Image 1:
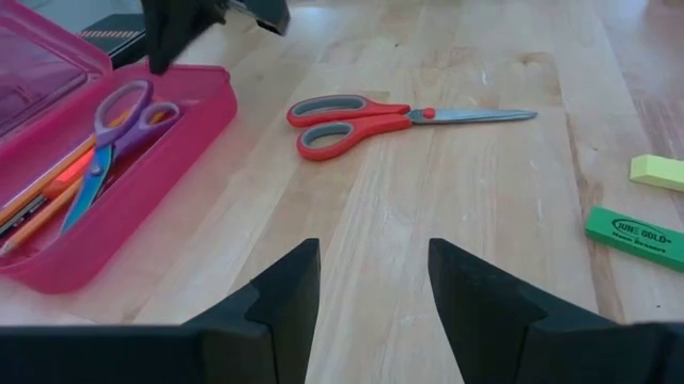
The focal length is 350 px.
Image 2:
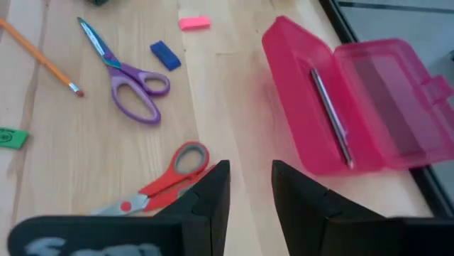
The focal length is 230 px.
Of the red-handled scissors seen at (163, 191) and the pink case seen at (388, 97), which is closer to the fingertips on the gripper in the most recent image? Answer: The red-handled scissors
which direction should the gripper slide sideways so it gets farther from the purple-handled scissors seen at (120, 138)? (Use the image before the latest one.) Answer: Right
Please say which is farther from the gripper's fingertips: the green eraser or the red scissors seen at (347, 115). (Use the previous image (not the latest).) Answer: The red scissors
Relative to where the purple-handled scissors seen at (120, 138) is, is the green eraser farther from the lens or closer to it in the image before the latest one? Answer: Closer
